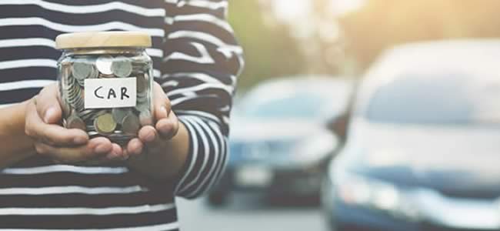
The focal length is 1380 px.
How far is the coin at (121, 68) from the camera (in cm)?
128.7
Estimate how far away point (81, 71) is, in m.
1.282
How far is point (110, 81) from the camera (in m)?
1.282
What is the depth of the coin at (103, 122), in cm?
126.9
